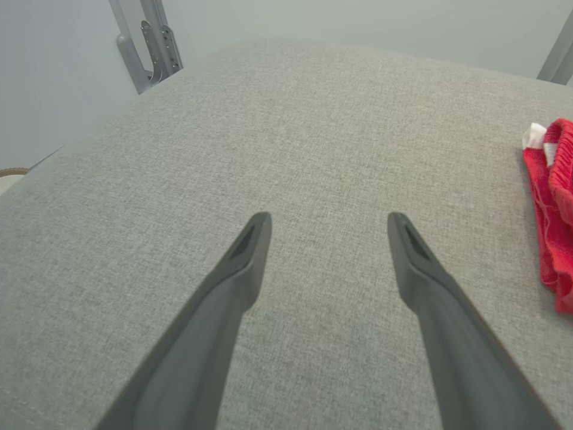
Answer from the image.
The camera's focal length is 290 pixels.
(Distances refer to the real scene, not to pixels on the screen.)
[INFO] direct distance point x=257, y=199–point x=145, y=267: 7.2cm.
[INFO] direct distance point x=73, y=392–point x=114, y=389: 1.8cm.
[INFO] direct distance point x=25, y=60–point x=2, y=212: 49.4cm.
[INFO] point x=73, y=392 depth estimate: 13.6cm.
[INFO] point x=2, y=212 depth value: 20.2cm.
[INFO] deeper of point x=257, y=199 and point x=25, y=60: Point x=25, y=60.
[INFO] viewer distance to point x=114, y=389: 13.6cm.
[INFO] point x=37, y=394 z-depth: 13.7cm.
